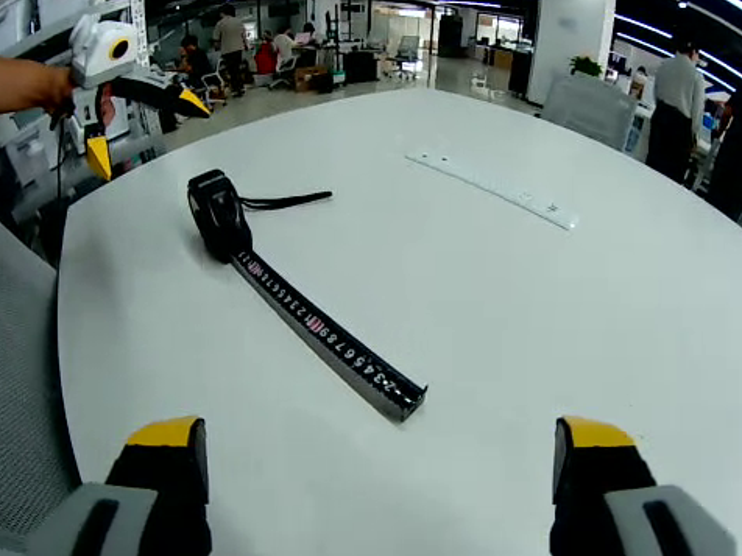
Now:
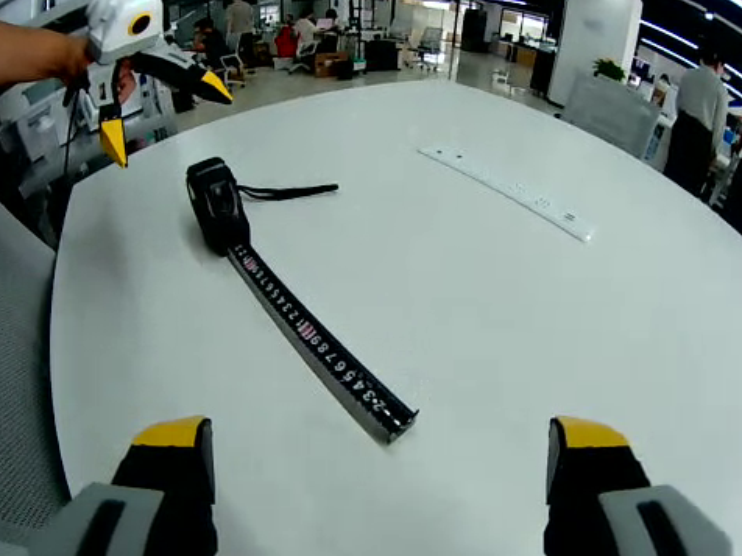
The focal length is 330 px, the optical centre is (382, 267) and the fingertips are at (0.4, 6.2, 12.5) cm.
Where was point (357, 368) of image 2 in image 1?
[366, 354]
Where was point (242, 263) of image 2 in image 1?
[247, 268]
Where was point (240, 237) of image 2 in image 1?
[243, 244]
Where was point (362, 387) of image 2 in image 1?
[372, 370]
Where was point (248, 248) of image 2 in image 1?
[251, 254]
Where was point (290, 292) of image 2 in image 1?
[297, 290]
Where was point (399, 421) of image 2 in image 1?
[410, 398]
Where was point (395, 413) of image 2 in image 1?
[406, 392]
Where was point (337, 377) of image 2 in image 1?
[348, 364]
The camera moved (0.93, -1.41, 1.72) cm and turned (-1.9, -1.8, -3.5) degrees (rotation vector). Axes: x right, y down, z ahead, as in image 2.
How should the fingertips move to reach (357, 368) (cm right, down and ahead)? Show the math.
Match in image 1: (366, 354)
Lens distortion: small
Corrected for the turn = (366, 354) rotated by (1.9, 1.8, 3.5) degrees = (372, 341)
Shift in y = 341 − 368 = -27 px
Pixels from centre = 341 − 267 = 74 px
Depth = (focal length × move down − pixels from centre × move ahead) ÷ shift = (330 × (-1.41) − 74 × 1.72) ÷ (-27) = (-465.3 − 127.28) ÷ (-27) = -592.58 ÷ (-27) = 21.9 cm
Right of the camera ≈ -1.7 cm
Down from the camera ≈ 6.9 cm
From the fingertips = (right, down, depth) − fingertips = (-1.7, 6.9, 21.9) − (0.4, 6.2, 12.5) = (-2.1, 0.7, 9.4) cm
Would closing now pinch that exact spot? no
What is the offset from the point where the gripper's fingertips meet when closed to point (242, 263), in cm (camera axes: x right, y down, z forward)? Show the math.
Match in image 1: (247, 268)
Lens distortion: too large to triangulate
Depth ≈ 29.4 cm
Right of the camera ≈ -13.3 cm
Down from the camera ≈ -0.4 cm
From the fingertips = (right, down, depth) − fingertips = (-13.3, -0.4, 29.4) − (0.4, 6.2, 12.5) = (-13.7, -6.6, 16.9) cm
Would closing now pinch that exact spot? no
